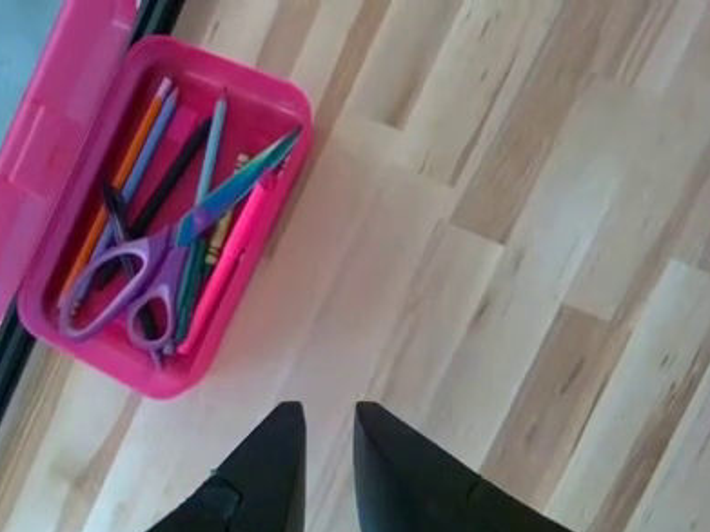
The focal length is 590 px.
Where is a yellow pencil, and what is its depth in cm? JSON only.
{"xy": [166, 82], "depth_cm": 41.8}
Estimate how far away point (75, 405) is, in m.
0.43
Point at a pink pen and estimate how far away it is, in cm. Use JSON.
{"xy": [247, 218], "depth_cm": 39.3}
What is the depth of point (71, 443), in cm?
42.9
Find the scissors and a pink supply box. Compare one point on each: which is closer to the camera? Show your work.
Scissors: at (158, 251), depth ≈ 39.6 cm
Pink supply box: at (93, 80), depth ≈ 28.7 cm
Depths: 28.7 < 39.6
Answer: pink supply box
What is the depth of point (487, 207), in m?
0.37
